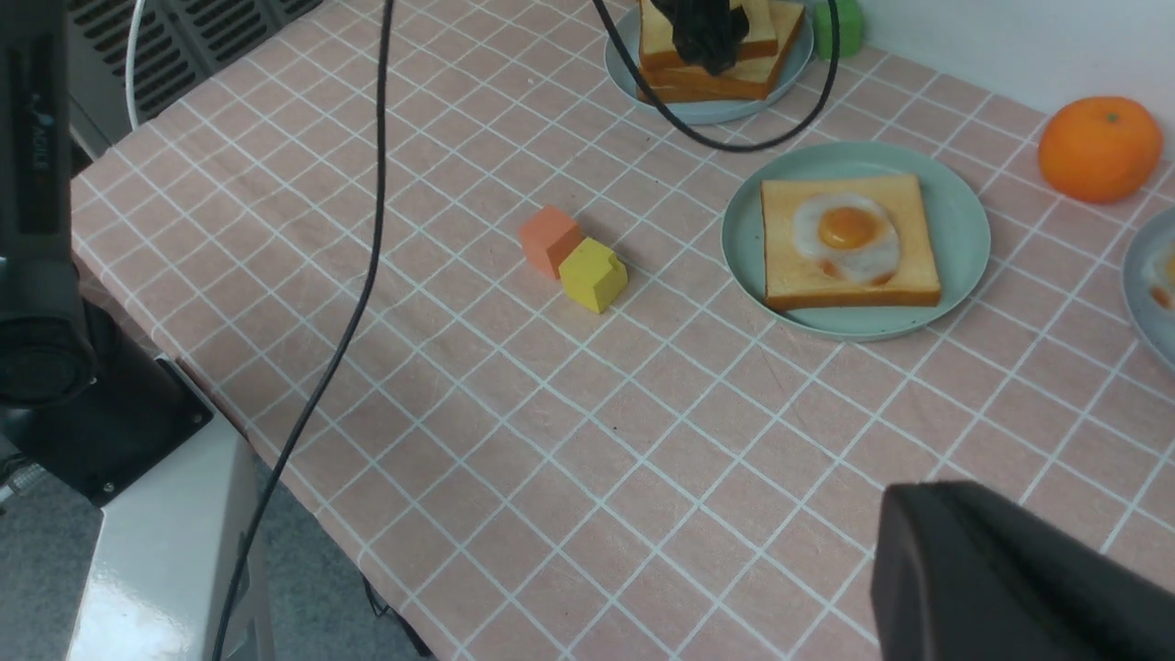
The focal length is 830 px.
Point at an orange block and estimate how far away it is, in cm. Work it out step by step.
Position in the image: (548, 235)
Edges: (532, 264), (566, 214)
Size in pixels = √((566 - 532)² + (264 - 214)²) = 60 px
True size ≈ 4.8 cm
Depth = focal length · true size / size in pixels = 830 · 4.8 / 60 = 66.4 cm
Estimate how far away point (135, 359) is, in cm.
56.2
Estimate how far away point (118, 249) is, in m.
0.736
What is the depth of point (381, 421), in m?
0.595
